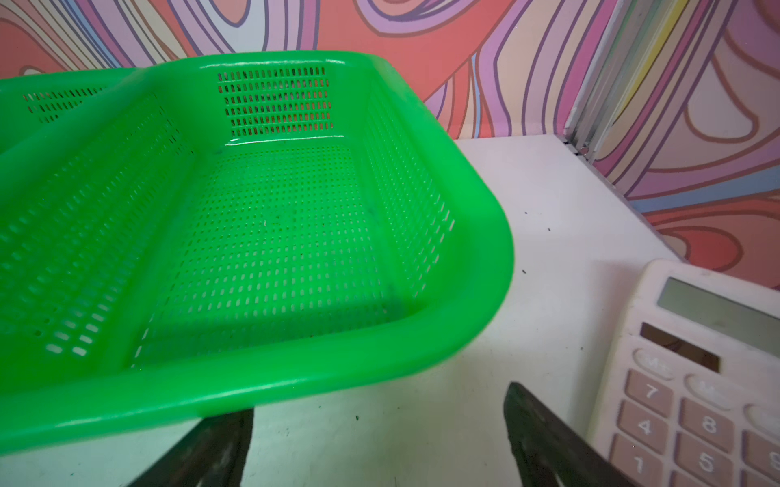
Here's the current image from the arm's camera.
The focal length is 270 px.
The calculator seen at (x=696, y=380) is to the right of the end effector, true? Write 1 for yes and 0 for no. -> 1
From the fingertips, how far forward (along the gripper axis) is the calculator seen at (x=696, y=380)? -> 1.2 inches
